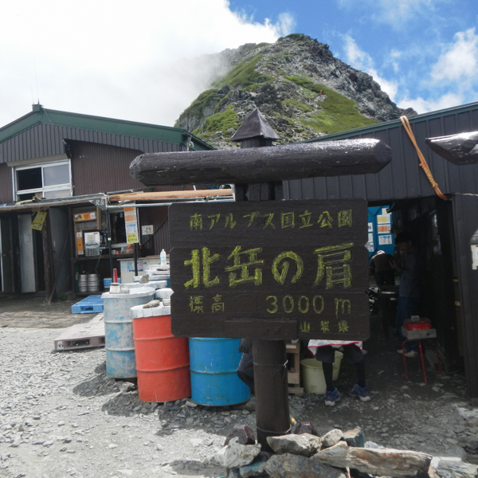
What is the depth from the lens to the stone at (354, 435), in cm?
315.4
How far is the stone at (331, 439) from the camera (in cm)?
313.5
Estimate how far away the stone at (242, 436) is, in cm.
329.7
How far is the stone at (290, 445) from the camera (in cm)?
294.7
